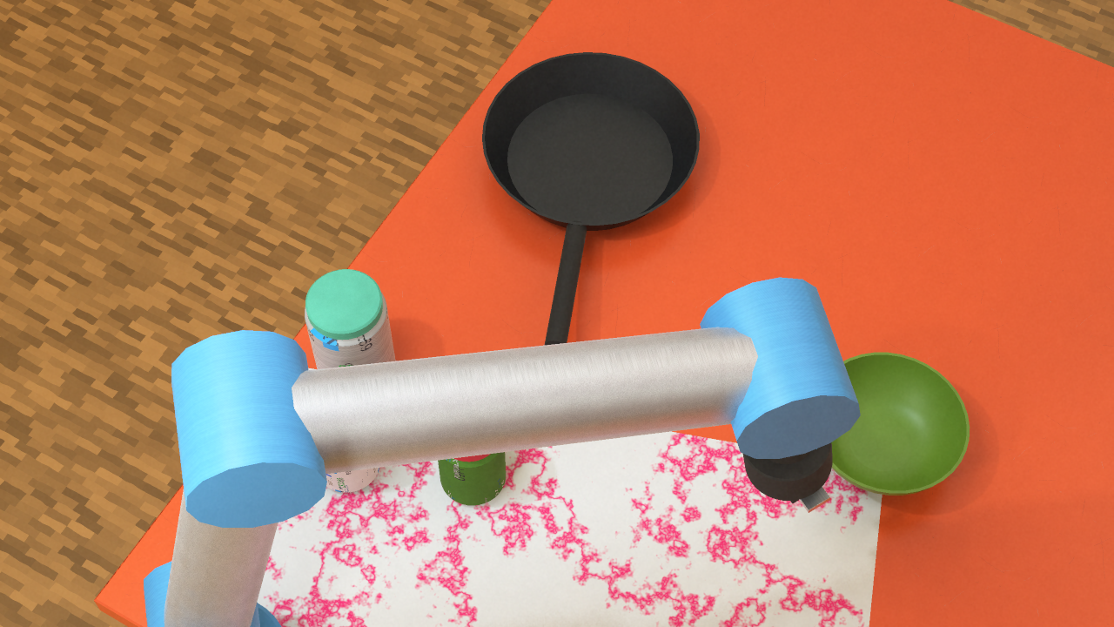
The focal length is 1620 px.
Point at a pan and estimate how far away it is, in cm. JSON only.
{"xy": [588, 151], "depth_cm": 182.5}
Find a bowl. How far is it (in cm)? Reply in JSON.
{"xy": [901, 426], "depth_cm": 164.5}
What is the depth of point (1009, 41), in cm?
191.8
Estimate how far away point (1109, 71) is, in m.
1.895
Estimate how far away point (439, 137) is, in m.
3.007
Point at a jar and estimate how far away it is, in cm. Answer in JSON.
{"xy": [348, 320], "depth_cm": 155.6}
